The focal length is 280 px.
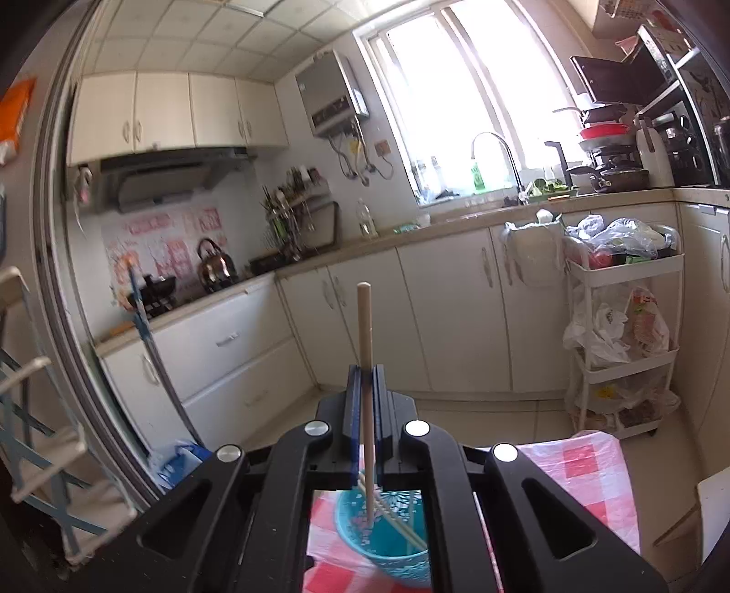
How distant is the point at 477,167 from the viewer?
1.30 meters

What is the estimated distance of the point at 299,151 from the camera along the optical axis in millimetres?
1778

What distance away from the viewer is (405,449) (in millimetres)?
75

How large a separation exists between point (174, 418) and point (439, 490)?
4.348 ft

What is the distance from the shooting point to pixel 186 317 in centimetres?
107.1

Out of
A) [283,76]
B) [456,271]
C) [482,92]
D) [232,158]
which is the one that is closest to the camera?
[456,271]

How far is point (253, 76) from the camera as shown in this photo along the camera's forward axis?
4.915 feet

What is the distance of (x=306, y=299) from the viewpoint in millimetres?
1461

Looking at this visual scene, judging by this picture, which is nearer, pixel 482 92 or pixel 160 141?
pixel 160 141

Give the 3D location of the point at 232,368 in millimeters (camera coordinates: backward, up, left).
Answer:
(-1236, -306, 659)

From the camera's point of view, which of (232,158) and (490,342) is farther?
(232,158)

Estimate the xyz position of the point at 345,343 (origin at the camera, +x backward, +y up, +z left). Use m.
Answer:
(-1.420, -0.191, 0.109)

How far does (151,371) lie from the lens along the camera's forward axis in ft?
2.94

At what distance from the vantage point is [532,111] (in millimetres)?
1047

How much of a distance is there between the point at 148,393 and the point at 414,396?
1234mm

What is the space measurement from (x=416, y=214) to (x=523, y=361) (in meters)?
0.99

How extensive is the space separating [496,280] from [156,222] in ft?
6.33
